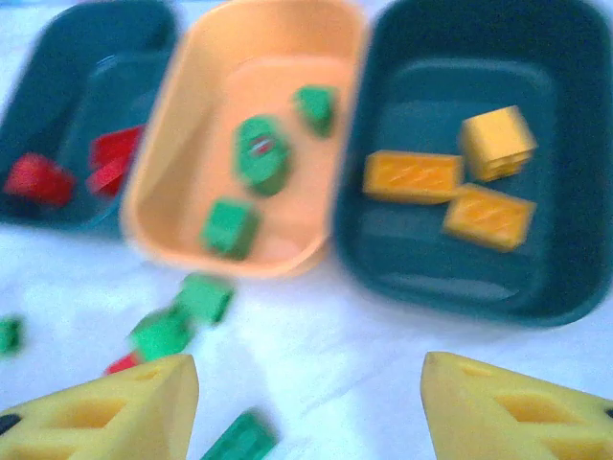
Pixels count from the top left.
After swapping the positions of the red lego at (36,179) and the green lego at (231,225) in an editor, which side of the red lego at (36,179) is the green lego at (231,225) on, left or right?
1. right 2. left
2

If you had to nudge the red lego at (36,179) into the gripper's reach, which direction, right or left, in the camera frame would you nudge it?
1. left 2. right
2

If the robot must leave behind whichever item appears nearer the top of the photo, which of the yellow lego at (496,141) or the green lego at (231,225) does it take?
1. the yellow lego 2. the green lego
2

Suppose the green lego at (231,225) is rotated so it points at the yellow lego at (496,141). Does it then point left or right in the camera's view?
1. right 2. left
1

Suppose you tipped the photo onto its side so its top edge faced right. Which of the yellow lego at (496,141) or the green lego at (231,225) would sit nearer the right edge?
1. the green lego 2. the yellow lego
2

